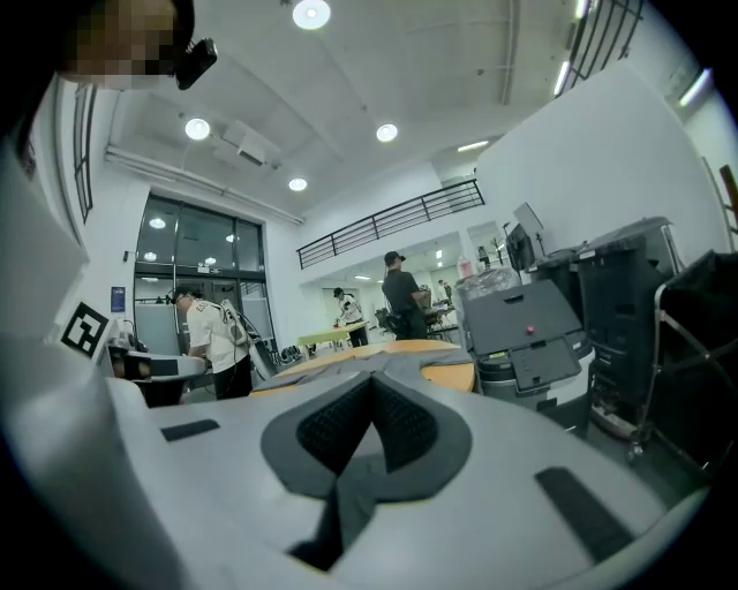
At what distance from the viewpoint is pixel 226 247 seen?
13.218 ft

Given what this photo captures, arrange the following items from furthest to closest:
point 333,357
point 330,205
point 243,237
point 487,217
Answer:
point 330,205 > point 243,237 > point 487,217 > point 333,357

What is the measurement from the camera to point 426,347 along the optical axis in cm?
88.9

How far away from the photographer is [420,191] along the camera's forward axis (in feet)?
14.685

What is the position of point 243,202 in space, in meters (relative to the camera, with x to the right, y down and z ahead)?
(-3.790, -2.546, 4.172)

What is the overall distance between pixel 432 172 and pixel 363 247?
9.894ft

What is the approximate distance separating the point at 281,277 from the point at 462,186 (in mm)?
6125

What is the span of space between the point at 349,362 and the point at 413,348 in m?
0.356

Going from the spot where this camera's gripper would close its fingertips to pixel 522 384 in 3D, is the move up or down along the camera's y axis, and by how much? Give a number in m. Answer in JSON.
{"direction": "down", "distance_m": 0.279}

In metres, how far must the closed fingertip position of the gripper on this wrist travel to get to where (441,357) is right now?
0.689

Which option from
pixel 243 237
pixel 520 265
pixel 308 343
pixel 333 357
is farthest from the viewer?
pixel 243 237

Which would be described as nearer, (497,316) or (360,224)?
(497,316)

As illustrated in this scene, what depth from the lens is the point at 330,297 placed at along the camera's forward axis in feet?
24.244

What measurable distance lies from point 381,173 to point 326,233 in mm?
2626

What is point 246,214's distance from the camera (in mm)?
4381

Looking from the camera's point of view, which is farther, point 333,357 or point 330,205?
point 330,205

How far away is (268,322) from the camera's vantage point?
4.781 meters

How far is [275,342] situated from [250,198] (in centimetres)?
436.5

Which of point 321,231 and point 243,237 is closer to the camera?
point 243,237

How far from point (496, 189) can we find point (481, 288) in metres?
3.123

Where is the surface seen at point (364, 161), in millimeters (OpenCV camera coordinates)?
(-213, -4062, 4885)

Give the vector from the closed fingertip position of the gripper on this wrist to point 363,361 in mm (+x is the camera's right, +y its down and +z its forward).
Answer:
(-34, 335, 768)

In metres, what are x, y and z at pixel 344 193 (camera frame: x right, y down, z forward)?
(-0.917, -3.184, 5.374)

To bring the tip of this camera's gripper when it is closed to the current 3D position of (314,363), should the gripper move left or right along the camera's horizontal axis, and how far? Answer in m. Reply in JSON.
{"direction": "left", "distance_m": 0.357}

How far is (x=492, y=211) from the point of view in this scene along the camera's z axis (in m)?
3.387

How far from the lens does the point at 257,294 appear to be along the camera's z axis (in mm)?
4719

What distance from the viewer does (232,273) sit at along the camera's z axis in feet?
13.012
